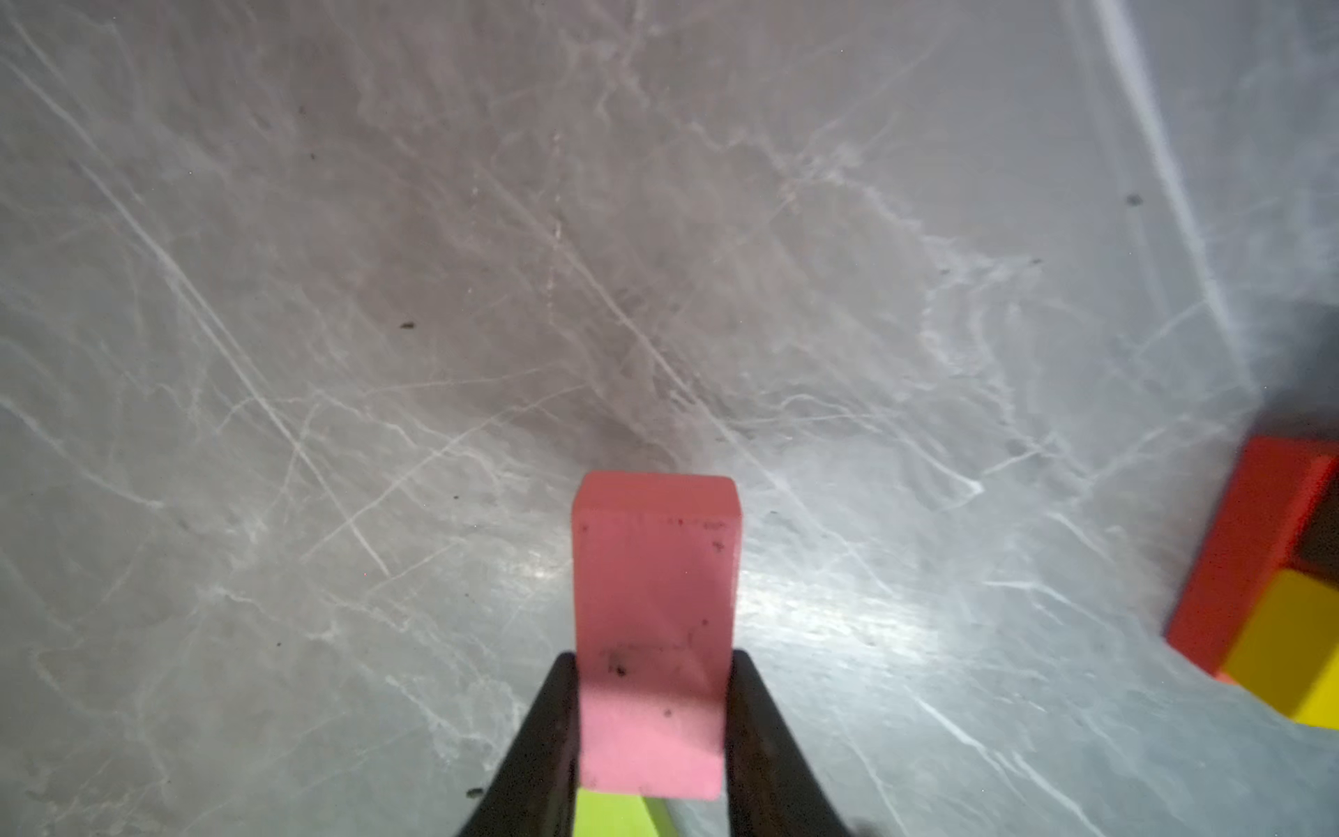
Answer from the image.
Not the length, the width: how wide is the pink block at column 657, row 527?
roughly 3 centimeters

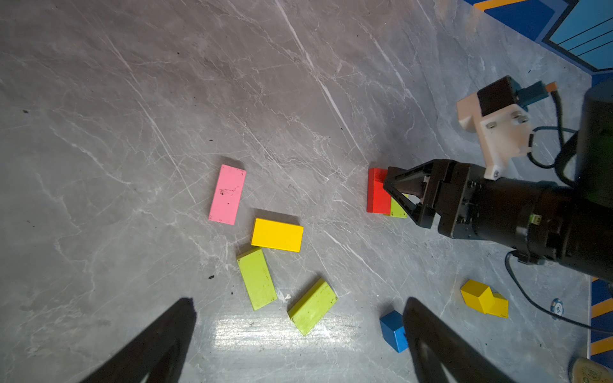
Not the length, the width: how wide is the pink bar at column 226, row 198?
roughly 3 centimeters

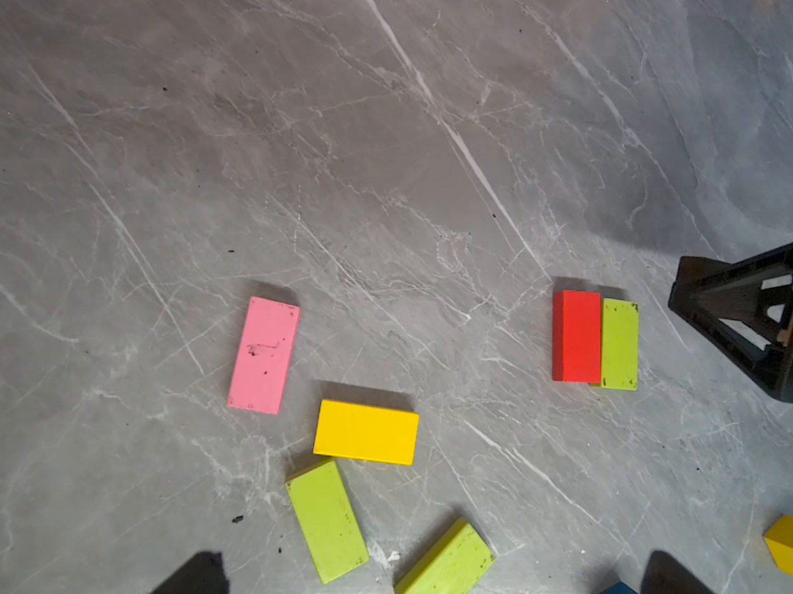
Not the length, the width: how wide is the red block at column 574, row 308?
roughly 3 centimeters

